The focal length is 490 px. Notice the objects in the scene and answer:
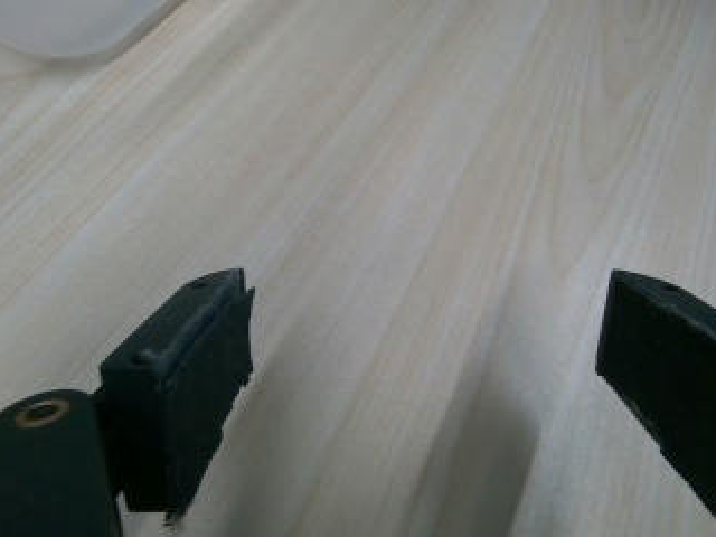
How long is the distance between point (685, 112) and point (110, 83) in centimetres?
19.9

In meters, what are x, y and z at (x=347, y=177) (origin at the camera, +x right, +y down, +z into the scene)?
(-0.003, -0.027, 0.146)

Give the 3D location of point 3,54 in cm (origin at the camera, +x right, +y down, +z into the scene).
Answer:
(-10.8, -6.6, 15.4)

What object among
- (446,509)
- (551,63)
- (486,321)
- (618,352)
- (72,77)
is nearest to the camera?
(618,352)

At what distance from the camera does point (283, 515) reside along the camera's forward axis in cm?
10.4

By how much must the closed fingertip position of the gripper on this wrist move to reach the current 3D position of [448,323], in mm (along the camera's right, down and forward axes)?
(9, 7, 15)

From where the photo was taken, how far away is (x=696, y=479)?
0.227 feet

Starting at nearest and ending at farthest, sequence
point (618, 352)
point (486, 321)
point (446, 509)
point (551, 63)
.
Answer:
point (618, 352)
point (446, 509)
point (486, 321)
point (551, 63)

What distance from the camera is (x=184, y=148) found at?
0.14 m

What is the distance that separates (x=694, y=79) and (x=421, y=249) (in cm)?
14.2

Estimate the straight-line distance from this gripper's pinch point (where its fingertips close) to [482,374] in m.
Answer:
0.03

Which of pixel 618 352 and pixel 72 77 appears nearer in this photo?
pixel 618 352

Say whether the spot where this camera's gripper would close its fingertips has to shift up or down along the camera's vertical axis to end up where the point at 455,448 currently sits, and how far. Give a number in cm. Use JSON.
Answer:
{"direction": "down", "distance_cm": 3.5}

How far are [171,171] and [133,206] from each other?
0.01 metres

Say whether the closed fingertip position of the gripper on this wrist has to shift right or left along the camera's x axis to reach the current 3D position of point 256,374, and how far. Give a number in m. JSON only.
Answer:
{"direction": "left", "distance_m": 0.040}

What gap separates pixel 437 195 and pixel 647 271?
67 millimetres

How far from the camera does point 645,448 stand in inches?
4.58

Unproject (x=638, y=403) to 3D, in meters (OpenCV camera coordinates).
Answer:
(0.049, 0.024, 0.082)

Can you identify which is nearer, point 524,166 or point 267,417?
point 267,417

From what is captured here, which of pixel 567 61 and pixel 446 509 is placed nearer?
pixel 446 509

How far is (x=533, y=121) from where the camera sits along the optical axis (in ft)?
0.54

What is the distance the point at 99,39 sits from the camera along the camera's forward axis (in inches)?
6.17

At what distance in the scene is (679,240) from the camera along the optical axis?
14.7 cm

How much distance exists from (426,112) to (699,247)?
9.7cm

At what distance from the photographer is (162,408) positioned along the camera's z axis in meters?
0.06

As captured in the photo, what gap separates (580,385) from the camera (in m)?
0.12

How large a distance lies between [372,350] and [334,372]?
1.1 cm
